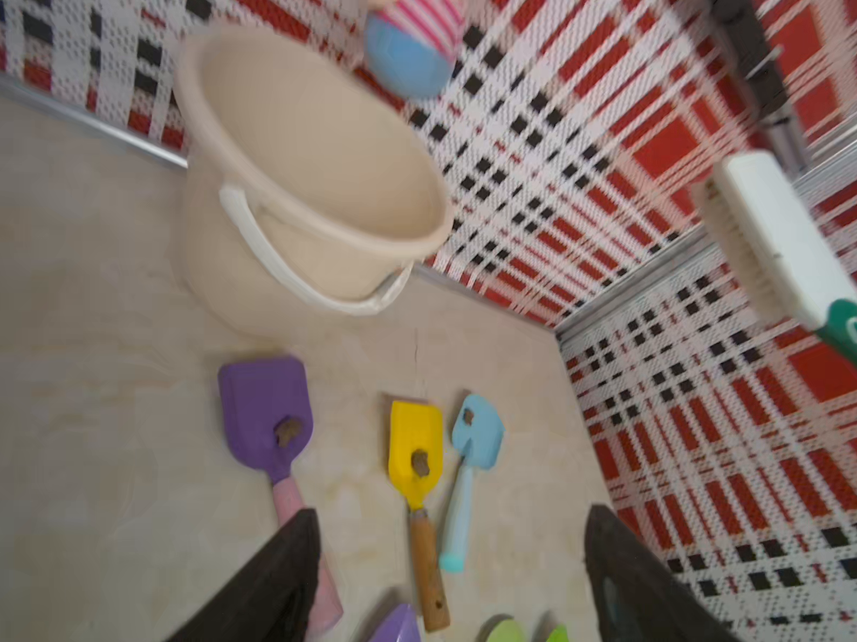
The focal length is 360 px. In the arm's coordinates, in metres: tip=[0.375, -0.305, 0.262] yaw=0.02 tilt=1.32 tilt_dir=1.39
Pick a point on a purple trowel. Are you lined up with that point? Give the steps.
Purple trowel: at (264, 402)
Going straight down, the gripper lands at: (209, 631)
Error right in the image ~ -0.021 m, ignoring height (the point only appears right of the landing spot because of the viewpoint)
Error up in the image ~ 0.144 m
Image right, in the arm's axes = (cos(yaw), sin(yaw)) = (cos(0.02), sin(0.02)) = (1.000, 0.020)
Image up, in the arm's axes = (-sin(yaw), cos(yaw)) = (-0.020, 1.000)
Move = error right * image right + error up * image up = -0.021 * (1.000, 0.020) + 0.144 * (-0.020, 1.000) = (-0.024, 0.144) m
New position = tip + move = (0.375, -0.305) + (-0.024, 0.144) = (0.351, -0.161) m
Length of the move = sqrt((-0.024)**2 + 0.144**2) = 0.146 m
Lined up (within 0.02 m)? 0.146 >= 0.02, so no
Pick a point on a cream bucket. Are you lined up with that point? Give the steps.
Cream bucket: at (292, 140)
Going straight down, the gripper lands at: (209, 631)
Error right in the image ~ -0.100 m, ignoring height (the point only appears right of the landing spot because of the viewpoint)
Error up in the image ~ 0.337 m
Image right, in the arm's axes = (cos(yaw), sin(yaw)) = (cos(0.02), sin(0.02)) = (1.000, 0.020)
Image up, in the arm's axes = (-sin(yaw), cos(yaw)) = (-0.020, 1.000)
Move = error right * image right + error up * image up = -0.100 * (1.000, 0.020) + 0.337 * (-0.020, 1.000) = (-0.107, 0.335) m
New position = tip + move = (0.375, -0.305) + (-0.107, 0.335) = (0.268, 0.030) m
Length of the move = sqrt((-0.107)**2 + 0.335**2) = 0.352 m
Lined up (within 0.02 m)? 0.352 >= 0.02, so no
